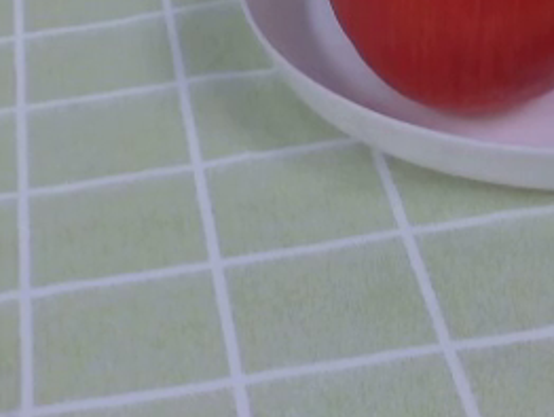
[request] What distance is the white plate at pixel [544, 140] from the camera at in centimeters? No need to be exact. Digits only.
[reply] 35
[request] What distance is the spot at [70, 98] from the camera at in centimeters? No need to be exact. Digits only.
[reply] 38
[request] What distance is the spot at [358, 102] from the camera at in centimeters? No need to be exact. Digits only.
[reply] 36
[request] What distance is the spot at [349, 411] from the camera at in centimeters? No need to be exact. Digits only.
[reply] 28
[request] What distance is the spot at [134, 244] from the camera at in centimeters? No need to be exact. Digits only.
[reply] 33
[request] What distance is the spot at [180, 269] from the camera at in centimeters? No need to be exact. Digits only.
[reply] 32
